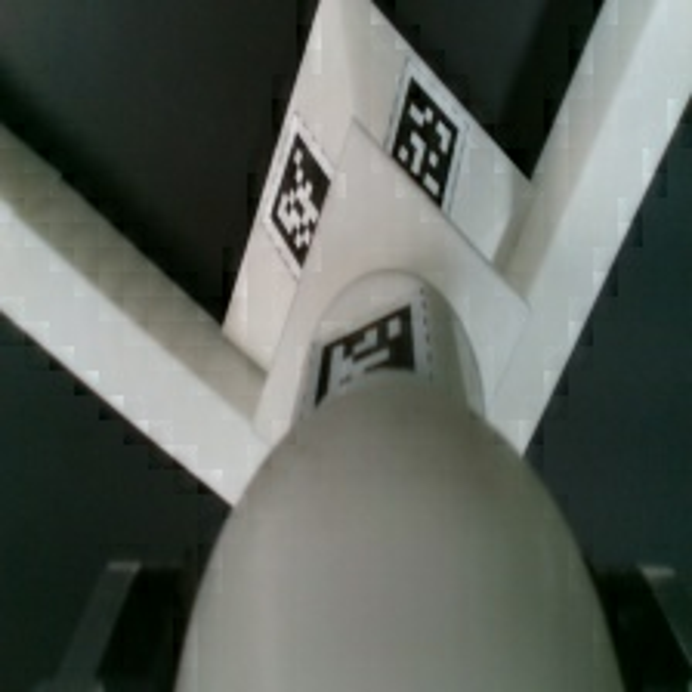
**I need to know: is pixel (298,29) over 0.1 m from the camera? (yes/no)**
yes

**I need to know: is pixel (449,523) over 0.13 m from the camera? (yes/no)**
no

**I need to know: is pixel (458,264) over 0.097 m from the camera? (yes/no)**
yes

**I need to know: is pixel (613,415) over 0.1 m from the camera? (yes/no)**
yes

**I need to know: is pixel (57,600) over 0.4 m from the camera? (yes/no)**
no

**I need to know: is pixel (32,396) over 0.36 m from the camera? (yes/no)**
no

